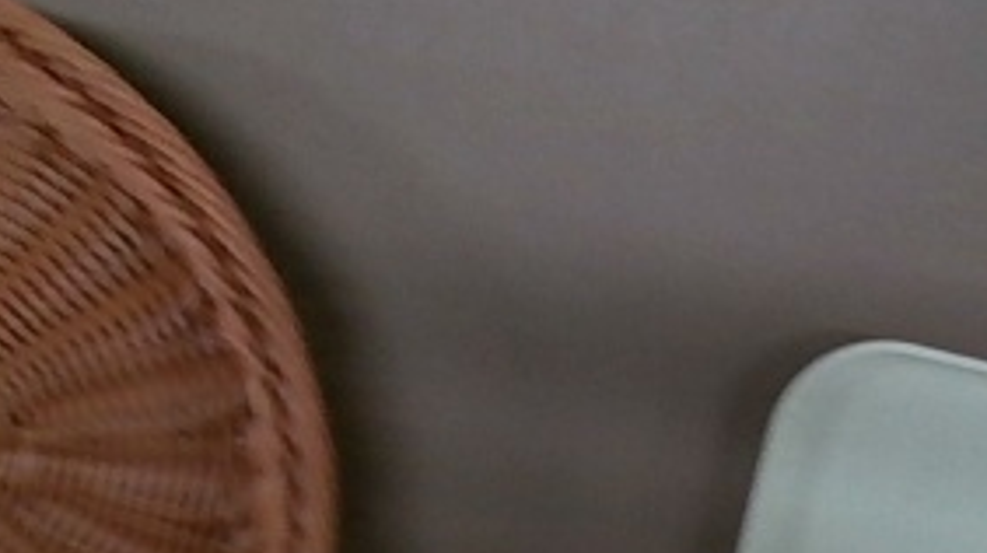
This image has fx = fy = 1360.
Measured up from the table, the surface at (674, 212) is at 0.000 meters.
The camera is 0.407 meters above the table.
